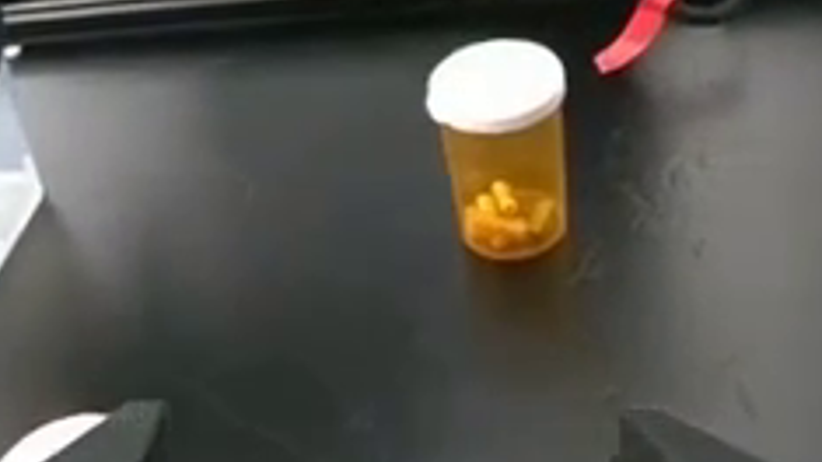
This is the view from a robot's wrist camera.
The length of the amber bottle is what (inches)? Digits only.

3.0

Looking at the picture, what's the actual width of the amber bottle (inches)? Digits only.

1.6

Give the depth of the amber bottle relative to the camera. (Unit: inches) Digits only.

14.8

